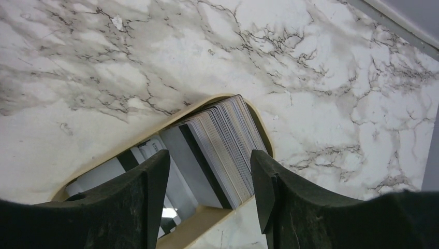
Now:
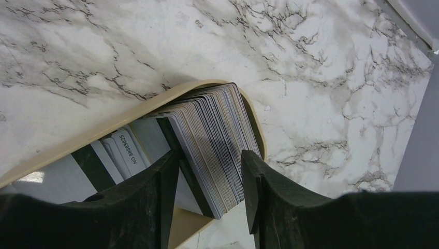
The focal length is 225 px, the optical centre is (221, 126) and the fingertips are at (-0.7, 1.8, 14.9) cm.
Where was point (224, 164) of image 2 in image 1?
[237, 163]
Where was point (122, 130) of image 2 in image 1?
[154, 139]
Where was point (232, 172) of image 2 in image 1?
[244, 169]
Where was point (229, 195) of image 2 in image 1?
[243, 189]
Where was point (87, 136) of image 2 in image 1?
[127, 144]
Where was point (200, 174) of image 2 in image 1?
[218, 172]
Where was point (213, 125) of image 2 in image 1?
[225, 130]
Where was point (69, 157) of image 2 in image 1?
[116, 160]
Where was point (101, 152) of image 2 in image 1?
[139, 156]
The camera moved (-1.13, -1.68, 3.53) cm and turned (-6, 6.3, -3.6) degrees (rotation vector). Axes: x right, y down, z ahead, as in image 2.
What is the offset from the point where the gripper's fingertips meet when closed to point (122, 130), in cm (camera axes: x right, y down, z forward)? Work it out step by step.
Match in image 1: (154, 139)
Lens distortion: small
With the camera's turn undone = (154, 139) rotated by (6, -6.3, 3.6) degrees = (126, 110)
Shift in y = 110 − 130 = -20 px
Pixels from centre = 110 − 126 = -16 px
Depth = (focal length × move down − pixels from centre × move ahead) ÷ shift = (225 × (-1.68) − (-16) × 3.53) ÷ (-20) = (-378 − (-56.48)) ÷ (-20) = -321.52 ÷ (-20) = 16.1 cm
Right of the camera = (x − centre x) × depth ÷ focal length = (122 − 221) × 16.1 ÷ 225 = -7.1 cm
Down from the camera = (y − centre y) × depth ÷ focal length = (130 − 126) × 16.1 ÷ 225 = 0.3 cm
From the fingertips = (right, down, depth) − fingertips = (-7.1, 0.3, 16.1) − (-0.7, 1.8, 14.9) = (-6.4, -1.5, 1.2) cm
Would the fingertips close on that exact spot? no
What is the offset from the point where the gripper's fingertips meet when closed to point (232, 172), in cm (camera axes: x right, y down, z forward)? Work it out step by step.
Match in image 1: (244, 169)
Lens distortion: small
With the camera's turn undone = (244, 169) rotated by (6, -6.3, 3.6) degrees = (217, 145)
Shift in y = 145 − 172 = -27 px
Pixels from centre = 145 − 126 = 19 px
Depth = (focal length × move down − pixels from centre × move ahead) ÷ shift = (225 × (-1.68) − 19 × 3.53) ÷ (-27) = (-378 − 67.07) ÷ (-27) = -445.07 ÷ (-27) = 16.5 cm
Right of the camera = (x − centre x) × depth ÷ focal length = (232 − 221) × 16.5 ÷ 225 = 0.8 cm
Down from the camera = (y − centre y) × depth ÷ focal length = (172 − 126) × 16.5 ÷ 225 = 3.4 cm
From the fingertips = (right, down, depth) − fingertips = (0.8, 3.4, 16.5) − (-0.7, 1.8, 14.9) = (1.5, 1.6, 1.6) cm
Would the fingertips close on that exact spot? no
